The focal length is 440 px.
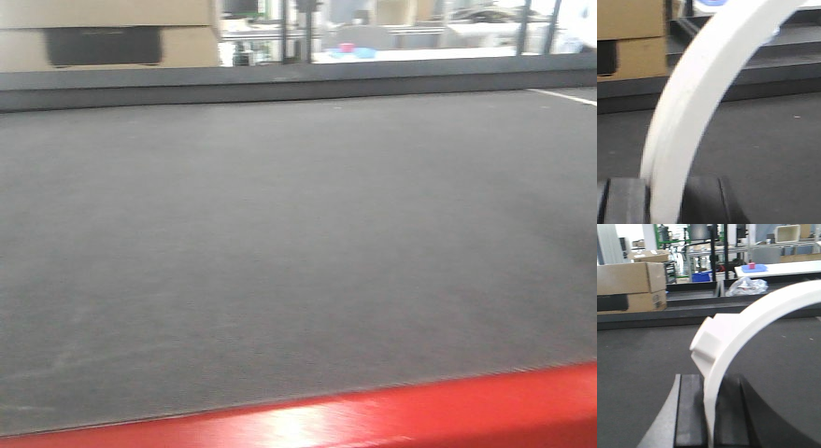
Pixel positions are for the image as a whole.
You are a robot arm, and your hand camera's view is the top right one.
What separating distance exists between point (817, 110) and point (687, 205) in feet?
3.105

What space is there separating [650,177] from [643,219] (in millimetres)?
12

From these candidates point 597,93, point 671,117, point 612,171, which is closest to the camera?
point 671,117

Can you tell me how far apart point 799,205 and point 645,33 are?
1.424 feet

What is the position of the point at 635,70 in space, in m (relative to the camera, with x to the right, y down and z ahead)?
(-0.151, -0.085, 0.902)

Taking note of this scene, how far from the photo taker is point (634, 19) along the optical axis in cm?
86.3

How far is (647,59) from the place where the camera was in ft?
2.960

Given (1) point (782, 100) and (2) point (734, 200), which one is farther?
(1) point (782, 100)

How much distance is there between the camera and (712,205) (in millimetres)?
94

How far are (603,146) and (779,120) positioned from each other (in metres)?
0.370

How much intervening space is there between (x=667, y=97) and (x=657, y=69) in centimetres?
82.2

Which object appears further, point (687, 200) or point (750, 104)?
point (750, 104)

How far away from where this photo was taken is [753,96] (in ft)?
3.296

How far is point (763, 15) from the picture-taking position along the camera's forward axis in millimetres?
92

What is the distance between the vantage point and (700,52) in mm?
99

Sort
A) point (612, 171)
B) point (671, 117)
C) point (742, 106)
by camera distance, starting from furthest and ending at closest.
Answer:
point (742, 106) → point (612, 171) → point (671, 117)

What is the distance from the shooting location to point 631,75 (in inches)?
35.58

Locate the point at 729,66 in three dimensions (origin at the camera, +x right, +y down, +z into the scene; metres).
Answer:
(0.004, -0.009, 0.092)

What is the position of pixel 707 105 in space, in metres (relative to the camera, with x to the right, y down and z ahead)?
(0.000, -0.001, 0.092)

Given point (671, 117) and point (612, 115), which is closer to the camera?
point (671, 117)

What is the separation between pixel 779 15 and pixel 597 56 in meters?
0.811

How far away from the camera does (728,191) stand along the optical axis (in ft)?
0.332

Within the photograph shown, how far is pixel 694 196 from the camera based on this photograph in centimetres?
9.8
